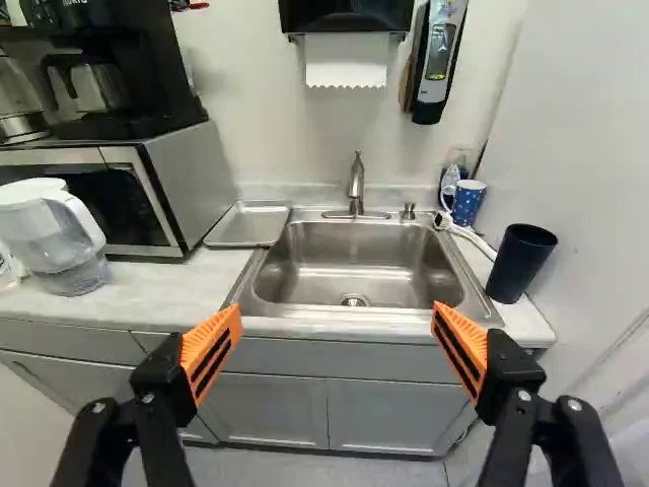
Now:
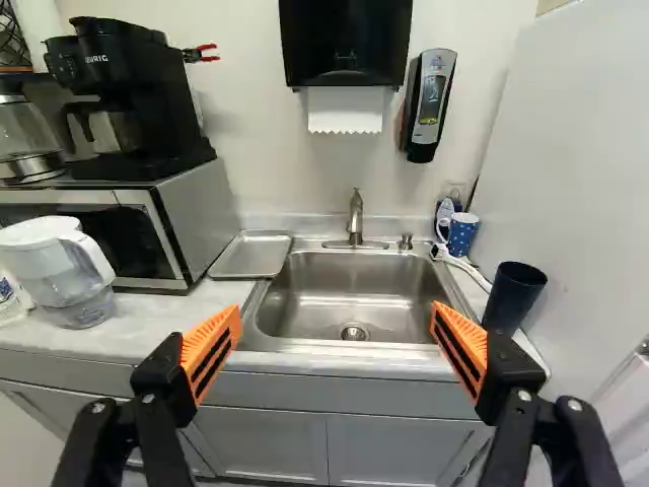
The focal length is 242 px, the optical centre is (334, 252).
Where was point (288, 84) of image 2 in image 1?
[283, 31]
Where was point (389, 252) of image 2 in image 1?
[391, 222]
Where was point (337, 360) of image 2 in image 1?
[338, 324]
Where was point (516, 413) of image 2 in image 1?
on the gripper
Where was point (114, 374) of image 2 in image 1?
[113, 342]
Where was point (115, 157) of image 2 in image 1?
[100, 116]
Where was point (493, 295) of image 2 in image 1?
[499, 259]
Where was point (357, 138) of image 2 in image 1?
[359, 95]
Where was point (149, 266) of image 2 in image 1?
[142, 232]
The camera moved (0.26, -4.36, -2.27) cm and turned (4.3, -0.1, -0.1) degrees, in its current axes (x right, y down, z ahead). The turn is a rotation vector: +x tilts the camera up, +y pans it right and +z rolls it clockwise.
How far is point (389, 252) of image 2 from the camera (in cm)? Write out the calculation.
In image 1: (391, 222)
Lens distortion: small
Corrected for the turn = (391, 222) rotated by (-4.3, 0.1, 0.1) degrees = (391, 240)
Disparity in y = 240 − 252 = -12 px
Pixels from centre = 240 − 252 = -12 px
Depth = (focal length × move down − pixels from centre × move ahead) / disparity = (242 × (-4.36) − (-12) × (-2.27)) / (-12) = (-1055.12 − 27.24) / (-12) = -1082.36 / (-12) = 90.2 cm
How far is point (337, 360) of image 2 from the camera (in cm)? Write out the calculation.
In image 1: (338, 324)
Lens distortion: small
Corrected for the turn = (338, 324) rotated by (-4.3, 0.1, 0.1) degrees = (338, 344)
Disparity in y = 344 − 360 = -16 px
Pixels from centre = 344 − 252 = 92 px
Depth = (focal length × move down − pixels from centre × move ahead) / disparity = (242 × (-4.36) − 92 × (-2.27)) / (-16) = (-1055.12 − (-208.84)) / (-16) = -846.28 / (-16) = 52.9 cm
